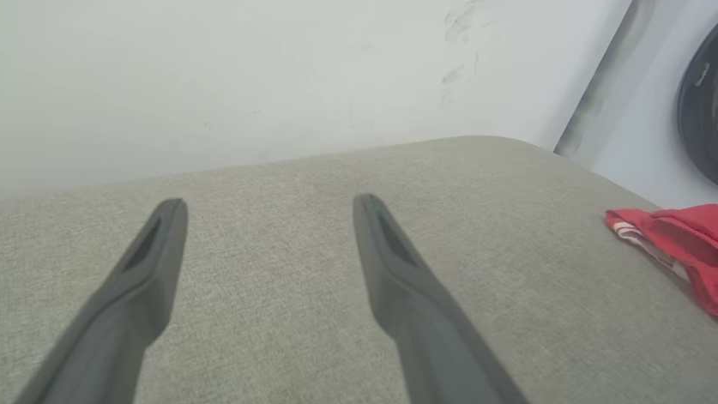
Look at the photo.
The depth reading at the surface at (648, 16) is 95 cm.
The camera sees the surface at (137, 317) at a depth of 7 cm.
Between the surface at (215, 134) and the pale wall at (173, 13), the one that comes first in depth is the pale wall at (173, 13).
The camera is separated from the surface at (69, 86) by 38 cm.
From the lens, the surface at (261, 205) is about 31 cm away.
